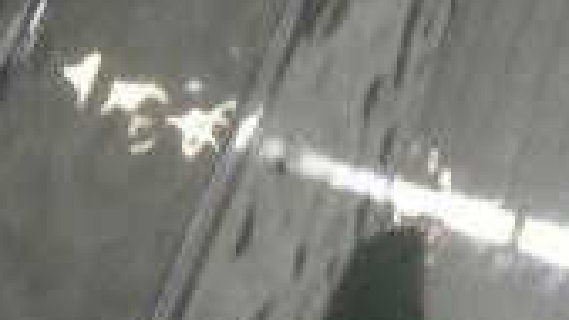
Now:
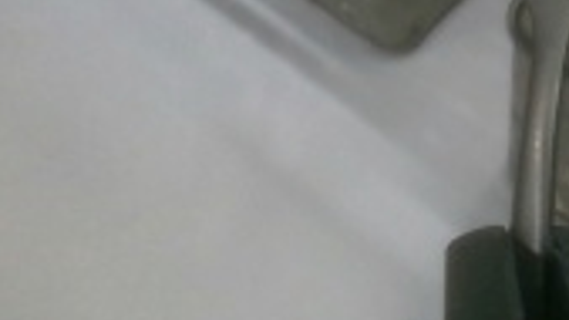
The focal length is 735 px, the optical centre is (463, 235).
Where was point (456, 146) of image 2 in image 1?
out of view
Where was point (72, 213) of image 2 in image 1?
out of view
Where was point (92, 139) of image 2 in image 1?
out of view
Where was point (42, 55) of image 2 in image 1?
out of view
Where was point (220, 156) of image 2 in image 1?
out of view
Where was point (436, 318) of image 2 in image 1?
out of view
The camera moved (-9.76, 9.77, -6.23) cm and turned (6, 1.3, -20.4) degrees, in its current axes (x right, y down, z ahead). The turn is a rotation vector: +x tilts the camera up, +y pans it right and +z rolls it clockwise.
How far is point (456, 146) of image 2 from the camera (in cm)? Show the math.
Match in image 1: out of view, so can't triangulate
Depth by eye ≈ 23.4 cm
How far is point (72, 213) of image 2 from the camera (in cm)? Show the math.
Match in image 1: out of view, so can't triangulate
Depth by eye ≈ 22.9 cm
